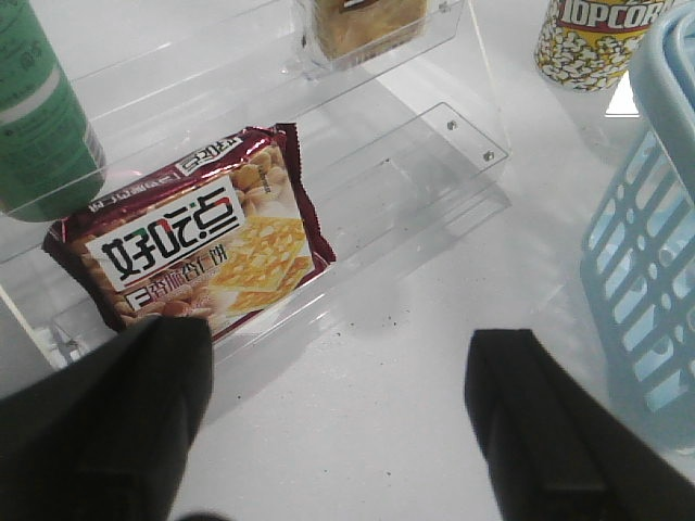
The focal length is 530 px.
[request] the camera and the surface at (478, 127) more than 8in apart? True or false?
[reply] true
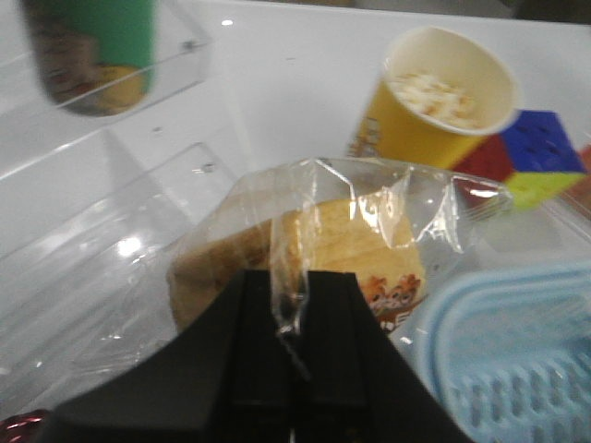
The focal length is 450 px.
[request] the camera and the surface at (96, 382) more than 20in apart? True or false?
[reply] false
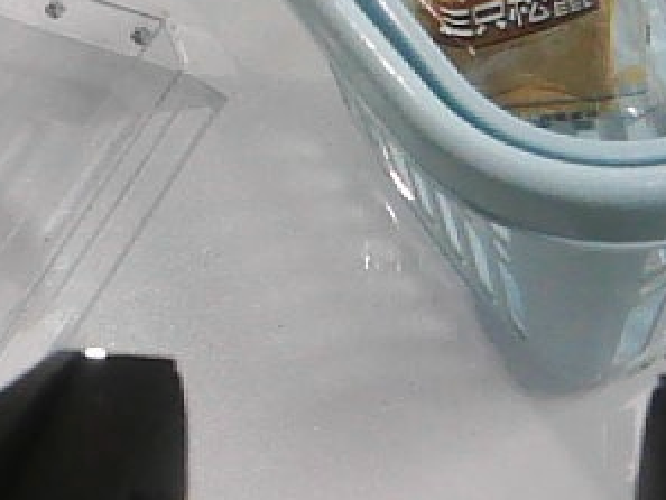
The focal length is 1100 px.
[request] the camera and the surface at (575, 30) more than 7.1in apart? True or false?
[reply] true
